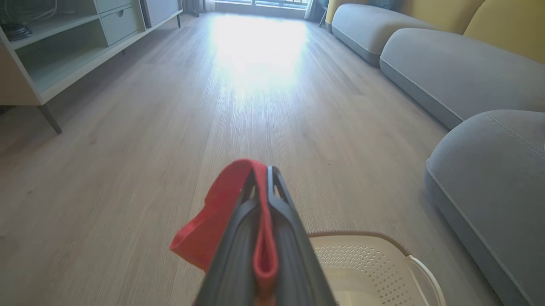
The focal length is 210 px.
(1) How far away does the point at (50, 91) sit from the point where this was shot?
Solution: Roughly 28.9 inches
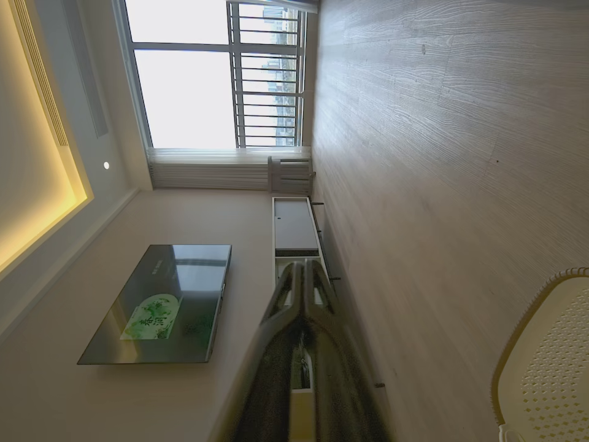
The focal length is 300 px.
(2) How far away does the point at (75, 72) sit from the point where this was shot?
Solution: Roughly 125.4 inches
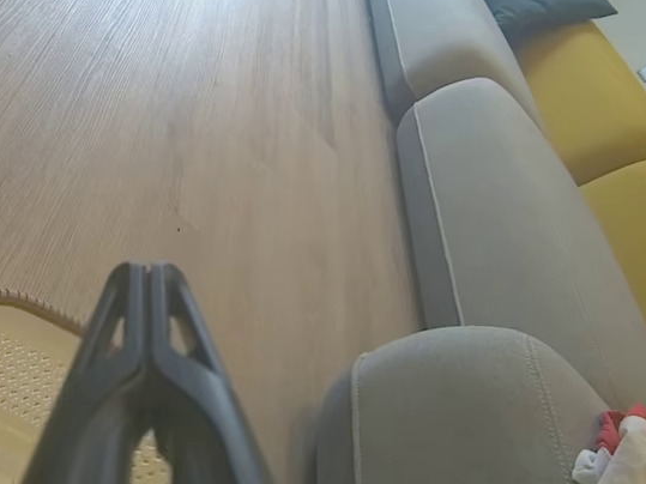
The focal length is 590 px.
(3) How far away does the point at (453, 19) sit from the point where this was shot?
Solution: Roughly 81.1 inches
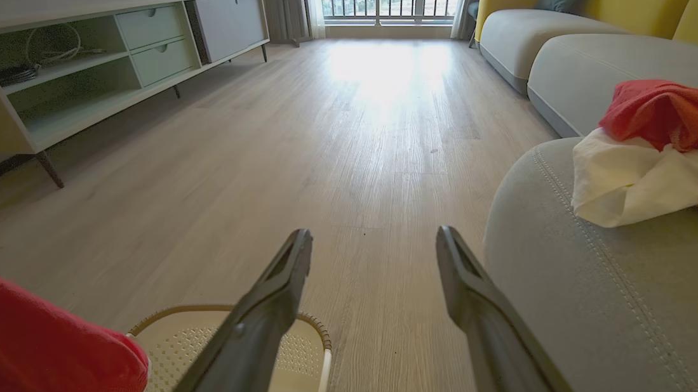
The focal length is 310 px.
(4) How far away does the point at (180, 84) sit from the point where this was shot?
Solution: Roughly 84.6 inches
